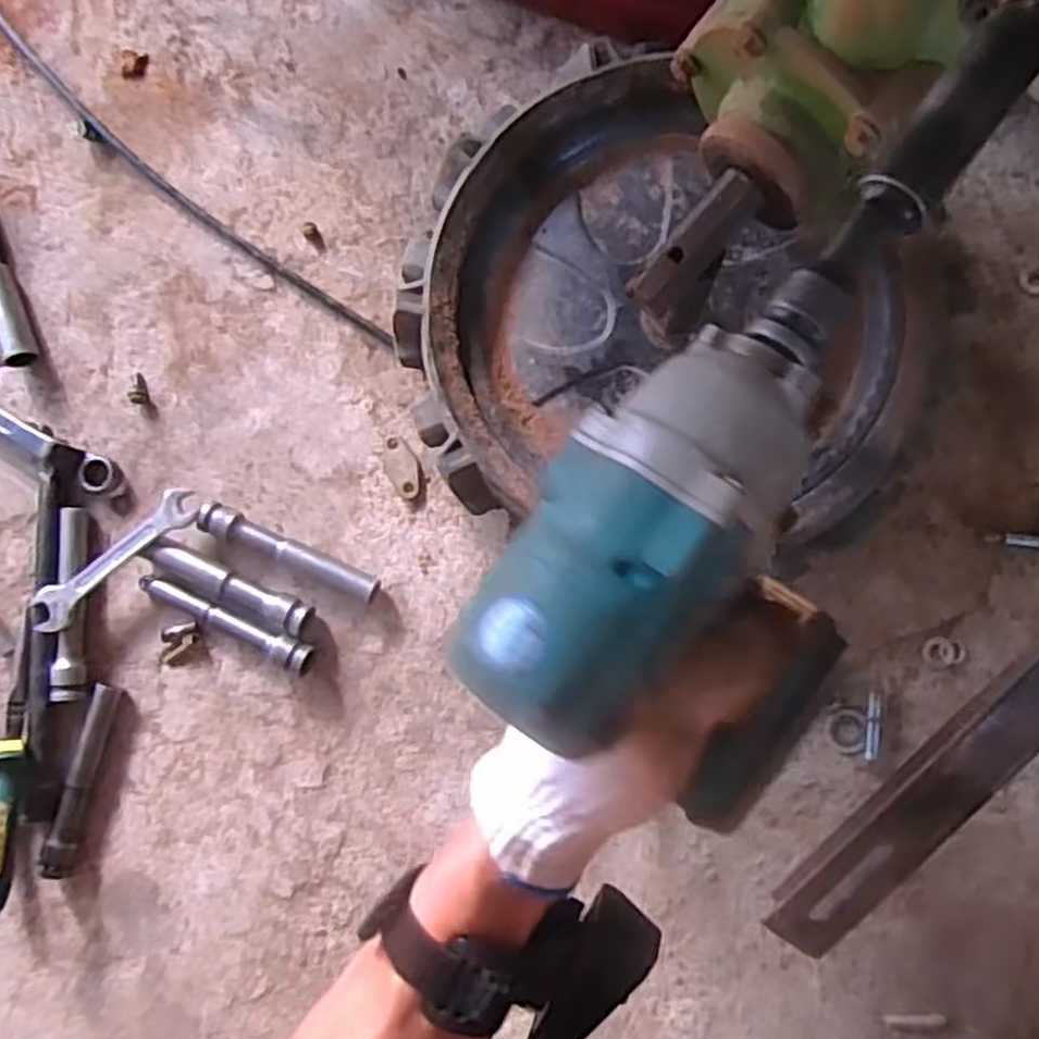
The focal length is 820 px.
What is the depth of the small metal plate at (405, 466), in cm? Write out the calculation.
Endpoints: (387, 438), (420, 500)
Real size ~ 4.8 cm
Size in the image = sqrt((420 - 387)**2 + (500 - 438)**2) = 70 px
Distance = focal length * real size / size in the image = 820 * 4.8 / 70 = 56.2 cm
